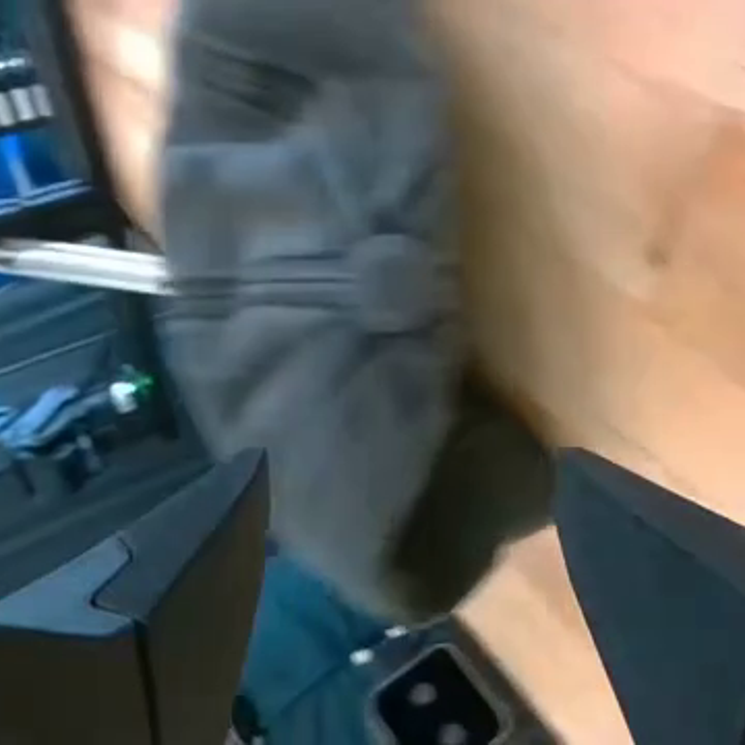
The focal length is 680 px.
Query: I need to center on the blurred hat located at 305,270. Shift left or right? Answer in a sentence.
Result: To grasp the blurred hat located at 305,270, the jaws have to slide left.
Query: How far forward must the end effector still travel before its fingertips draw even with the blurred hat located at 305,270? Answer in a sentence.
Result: The blurred hat located at 305,270 lies ahead of the gripper tips, along the gripper axis, by 0.086 meters.
